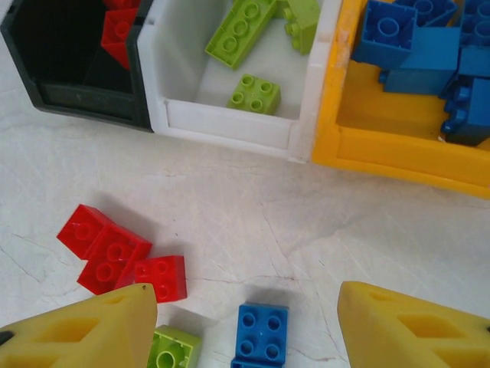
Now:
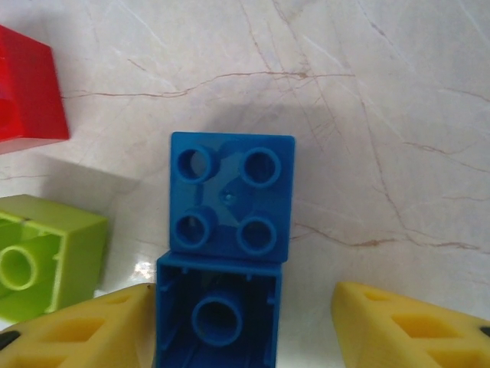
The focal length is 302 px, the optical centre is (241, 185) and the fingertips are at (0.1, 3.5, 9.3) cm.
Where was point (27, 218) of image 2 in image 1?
[176, 338]
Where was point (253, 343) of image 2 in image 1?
out of view
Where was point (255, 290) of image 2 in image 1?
out of view
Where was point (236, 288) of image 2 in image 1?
out of view
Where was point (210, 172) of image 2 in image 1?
[254, 324]
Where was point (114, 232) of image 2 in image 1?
[203, 347]
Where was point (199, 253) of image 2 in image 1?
[248, 358]
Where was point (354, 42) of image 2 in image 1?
[312, 267]
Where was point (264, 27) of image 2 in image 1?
[276, 257]
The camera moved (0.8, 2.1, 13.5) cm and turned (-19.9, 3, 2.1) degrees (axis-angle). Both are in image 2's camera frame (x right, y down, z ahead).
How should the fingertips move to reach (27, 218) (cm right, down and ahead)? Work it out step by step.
Match in image 1: (176, 338)
Lens distortion: small
Without the rotation = (176, 338) rotated by (19.9, -3, -2.1) degrees = (170, 225)
Parallax in x = 170 − 27 = 143 px
Pixels from centre = 170 − 241 = -71 px
Depth = (focal length × move right − pixels from centre × move ahead) / parallax = (302 × 0.8 − (-71) × 13.5) / 143 = (241.6 − (-958.5)) / 143 = 1200.1 / 143 = 8.4 cm
Right of the camera = (x − centre x) × depth / focal length = (27 − 241) × 8.4 / 302 = -6.0 cm
Down from the camera = (y − centre y) × depth / focal length = (218 − 185) × 8.4 / 302 = 0.9 cm
Offset = (right, down, depth) − fingertips = (-6.0, 0.9, 8.4) − (0.1, 3.5, 9.3) = (-6.1, -2.6, -0.9) cm
Would the fingertips close on that exact spot? no
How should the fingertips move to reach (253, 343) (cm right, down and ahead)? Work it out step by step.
Match in image 1: out of view, so can't triangulate
Depth by eye ≈ 7.8 cm
Right of the camera = (x − centre x) × depth / focal length = (253 − 241) × 7.8 / 302 = 0.3 cm
Down from the camera = (y − centre y) × depth / focal length = (343 − 185) × 7.8 / 302 = 4.1 cm
Offset = (right, down, depth) − fingertips = (0.3, 4.1, 7.8) − (0.1, 3.5, 9.3) = (0.2, 0.6, -1.5) cm
Would the fingertips close on that exact spot? yes
